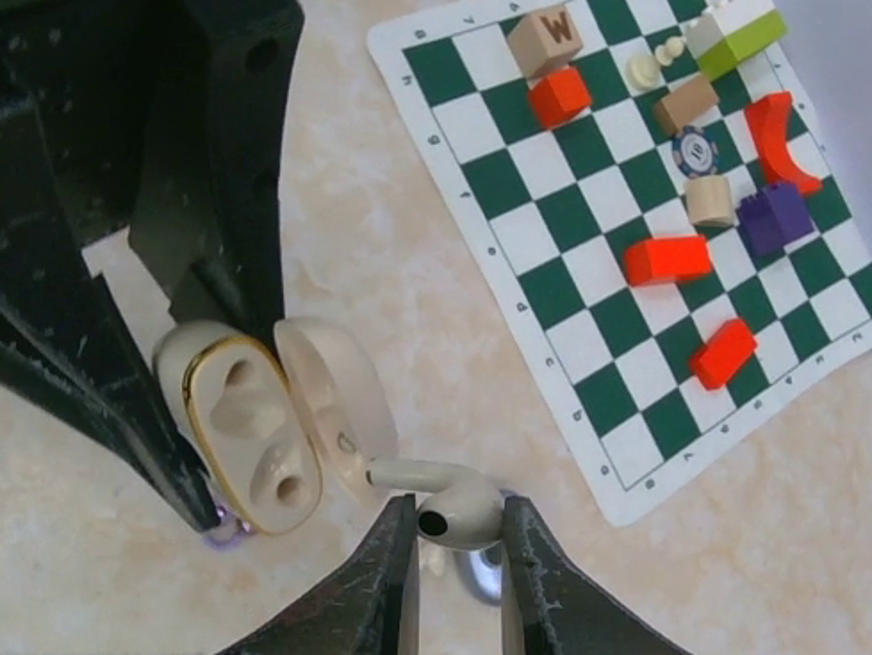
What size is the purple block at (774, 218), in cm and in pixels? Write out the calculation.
True span ~ 4.6 cm
Opposite edges: (743, 234), (805, 203)
Span in pixels = sqrt((805 - 743)**2 + (234 - 203)**2) = 69 px
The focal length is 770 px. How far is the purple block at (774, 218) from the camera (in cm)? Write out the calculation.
Distance = focal length * true span / span in pixels = 770 * 4.6 / 69 = 51.3 cm
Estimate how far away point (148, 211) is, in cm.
18.5
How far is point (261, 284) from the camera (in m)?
0.18
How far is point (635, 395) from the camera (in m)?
0.49
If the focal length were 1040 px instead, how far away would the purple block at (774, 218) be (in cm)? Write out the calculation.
Distance = focal length * true span / span in pixels = 1040 * 4.6 / 69 = 69.3 cm
